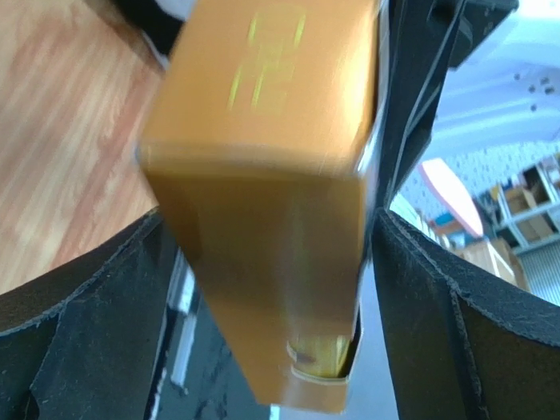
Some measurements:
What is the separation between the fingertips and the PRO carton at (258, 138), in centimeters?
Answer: approximately 7.1 cm
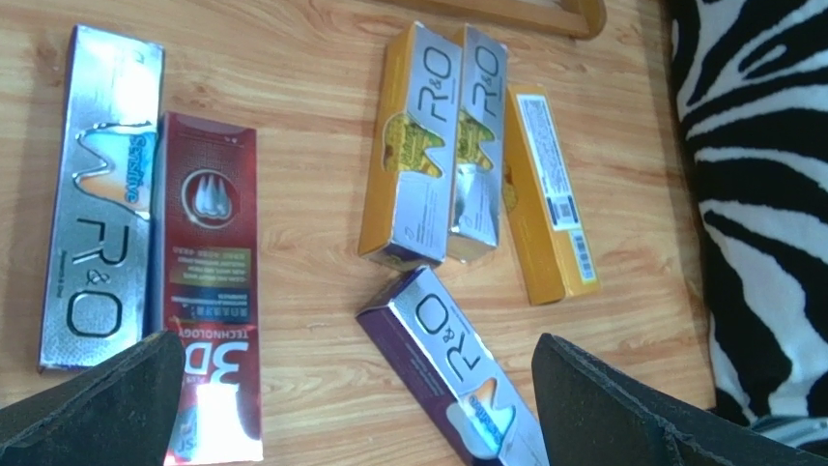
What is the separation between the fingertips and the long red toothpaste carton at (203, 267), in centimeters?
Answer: approximately 21.7 cm
